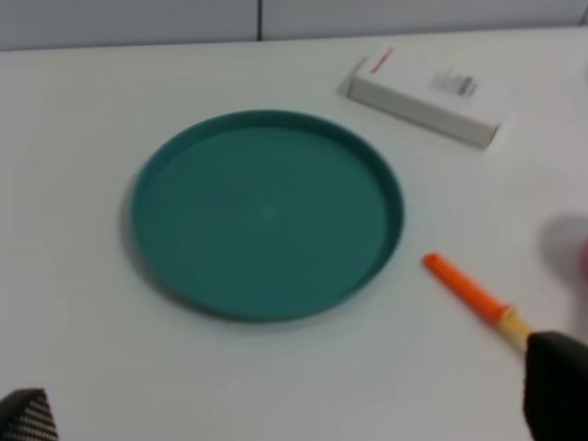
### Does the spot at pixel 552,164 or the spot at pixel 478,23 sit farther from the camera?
The spot at pixel 478,23

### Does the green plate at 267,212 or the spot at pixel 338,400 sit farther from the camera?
The green plate at 267,212

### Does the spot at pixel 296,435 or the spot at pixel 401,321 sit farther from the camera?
The spot at pixel 401,321

